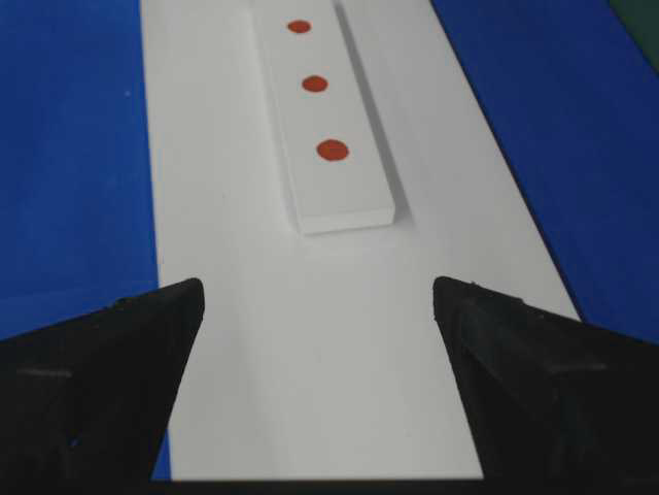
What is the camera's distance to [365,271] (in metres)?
0.380

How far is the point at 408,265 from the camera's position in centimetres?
38.2

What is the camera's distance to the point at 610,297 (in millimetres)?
374

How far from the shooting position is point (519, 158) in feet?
1.437

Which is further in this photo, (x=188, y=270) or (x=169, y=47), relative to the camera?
(x=169, y=47)

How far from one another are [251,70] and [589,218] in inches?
10.03

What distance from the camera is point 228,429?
12.86 inches

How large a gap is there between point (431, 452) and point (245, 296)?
0.423ft

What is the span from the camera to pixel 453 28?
52.6cm

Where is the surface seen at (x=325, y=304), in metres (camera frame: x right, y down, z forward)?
(0.000, 0.026, 0.367)

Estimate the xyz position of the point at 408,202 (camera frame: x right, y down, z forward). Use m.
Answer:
(0.051, -0.033, 0.408)

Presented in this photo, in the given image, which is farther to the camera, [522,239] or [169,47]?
[169,47]

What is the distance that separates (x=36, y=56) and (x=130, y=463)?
45.3 centimetres

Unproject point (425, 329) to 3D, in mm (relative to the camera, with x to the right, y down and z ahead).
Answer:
(54, 39, 358)

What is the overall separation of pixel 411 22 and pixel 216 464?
0.374m

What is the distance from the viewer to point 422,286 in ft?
1.227

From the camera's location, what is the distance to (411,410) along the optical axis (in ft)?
1.089

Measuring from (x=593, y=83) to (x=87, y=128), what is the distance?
36.0 centimetres

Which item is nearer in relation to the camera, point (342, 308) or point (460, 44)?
point (342, 308)

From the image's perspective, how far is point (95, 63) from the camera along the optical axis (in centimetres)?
49.3

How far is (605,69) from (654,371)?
0.466 m
